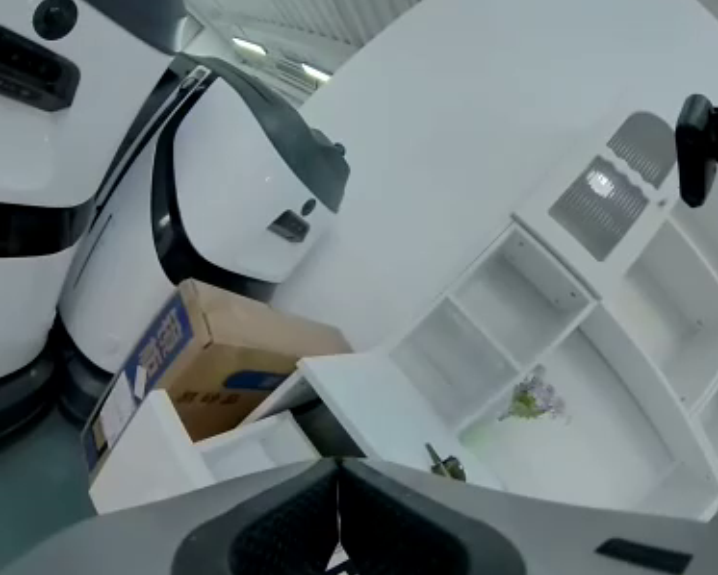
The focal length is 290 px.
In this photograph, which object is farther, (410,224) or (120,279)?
(410,224)

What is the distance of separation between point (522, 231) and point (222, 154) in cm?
73.4

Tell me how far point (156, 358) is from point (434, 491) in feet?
1.77

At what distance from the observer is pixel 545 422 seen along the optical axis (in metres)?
0.79

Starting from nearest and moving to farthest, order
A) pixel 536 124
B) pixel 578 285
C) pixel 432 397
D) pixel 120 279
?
pixel 120 279 < pixel 578 285 < pixel 432 397 < pixel 536 124

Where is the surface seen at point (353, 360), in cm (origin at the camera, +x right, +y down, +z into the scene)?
(-1.1, 15.4, 59.7)

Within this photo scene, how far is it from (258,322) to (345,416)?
29.9 cm

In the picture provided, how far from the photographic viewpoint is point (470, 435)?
75.8cm

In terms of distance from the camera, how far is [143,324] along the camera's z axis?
1.924ft

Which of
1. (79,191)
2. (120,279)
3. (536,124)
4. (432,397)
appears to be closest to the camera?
(79,191)

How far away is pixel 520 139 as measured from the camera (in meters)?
1.00

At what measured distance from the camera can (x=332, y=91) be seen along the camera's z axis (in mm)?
1339

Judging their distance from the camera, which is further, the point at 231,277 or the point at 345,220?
the point at 345,220

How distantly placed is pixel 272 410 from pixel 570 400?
2.965 ft

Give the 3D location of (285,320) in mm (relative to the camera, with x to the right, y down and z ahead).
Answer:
(-182, 80, 704)

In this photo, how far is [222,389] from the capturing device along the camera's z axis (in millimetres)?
516

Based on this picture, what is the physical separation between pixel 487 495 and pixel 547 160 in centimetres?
122.9

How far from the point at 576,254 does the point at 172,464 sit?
2.785 feet

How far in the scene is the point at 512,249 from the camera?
2.685ft

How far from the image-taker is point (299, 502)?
0.225ft

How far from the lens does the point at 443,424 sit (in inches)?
30.22

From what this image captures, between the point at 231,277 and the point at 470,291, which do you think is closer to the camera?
the point at 231,277

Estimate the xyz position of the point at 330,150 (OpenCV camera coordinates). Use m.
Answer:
(-0.070, -0.354, 0.724)
